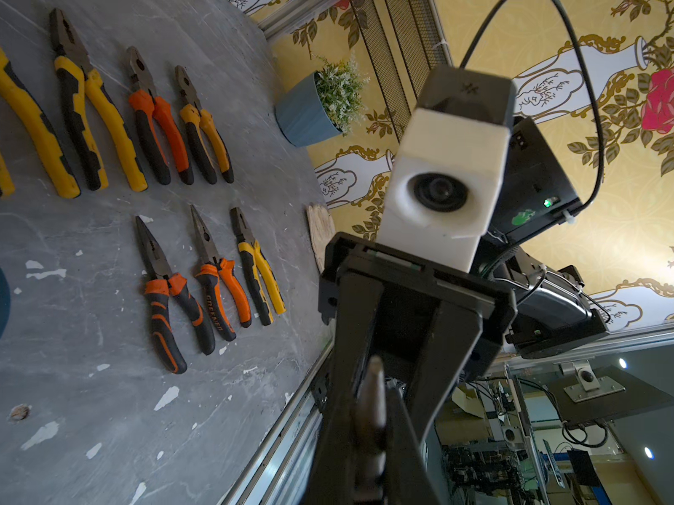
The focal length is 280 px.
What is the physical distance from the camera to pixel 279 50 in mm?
784

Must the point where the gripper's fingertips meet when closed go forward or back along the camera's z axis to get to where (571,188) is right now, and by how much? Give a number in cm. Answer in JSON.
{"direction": "forward", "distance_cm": 5.1}

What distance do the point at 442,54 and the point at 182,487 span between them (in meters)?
0.82

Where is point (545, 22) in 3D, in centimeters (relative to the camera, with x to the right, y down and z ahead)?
(46.5, -48.0, 57.3)

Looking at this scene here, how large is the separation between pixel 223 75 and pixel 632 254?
978 mm

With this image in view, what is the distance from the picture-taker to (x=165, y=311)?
314 mm

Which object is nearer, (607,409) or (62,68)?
(62,68)

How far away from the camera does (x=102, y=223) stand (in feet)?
0.98

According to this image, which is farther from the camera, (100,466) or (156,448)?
(156,448)

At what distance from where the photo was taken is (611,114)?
1.889 feet

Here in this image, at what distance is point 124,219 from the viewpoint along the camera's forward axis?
318mm

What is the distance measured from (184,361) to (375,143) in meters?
0.66

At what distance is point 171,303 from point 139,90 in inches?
9.51

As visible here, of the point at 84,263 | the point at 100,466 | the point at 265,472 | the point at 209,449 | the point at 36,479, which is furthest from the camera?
the point at 265,472

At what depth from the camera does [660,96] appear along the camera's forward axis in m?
0.54

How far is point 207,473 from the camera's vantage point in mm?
324

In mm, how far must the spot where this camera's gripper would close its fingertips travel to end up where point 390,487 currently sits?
36

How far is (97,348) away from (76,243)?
3.55 inches

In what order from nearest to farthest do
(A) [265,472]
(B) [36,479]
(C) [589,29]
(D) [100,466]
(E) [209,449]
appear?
1. (B) [36,479]
2. (D) [100,466]
3. (E) [209,449]
4. (A) [265,472]
5. (C) [589,29]

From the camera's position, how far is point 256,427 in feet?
1.29

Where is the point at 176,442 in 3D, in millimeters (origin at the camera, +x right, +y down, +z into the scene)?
(-159, 178, 306)

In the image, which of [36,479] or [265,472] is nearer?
[36,479]

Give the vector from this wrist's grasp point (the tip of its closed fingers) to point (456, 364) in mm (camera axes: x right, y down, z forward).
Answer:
(43, -3, 23)

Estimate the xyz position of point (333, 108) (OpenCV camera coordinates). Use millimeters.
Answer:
(-4, -298, 617)

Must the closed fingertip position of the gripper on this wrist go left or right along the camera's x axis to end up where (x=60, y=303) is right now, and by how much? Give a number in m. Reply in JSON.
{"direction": "left", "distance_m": 0.237}

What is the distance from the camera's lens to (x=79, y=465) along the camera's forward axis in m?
0.24

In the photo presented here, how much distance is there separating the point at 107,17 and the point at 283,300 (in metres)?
0.42
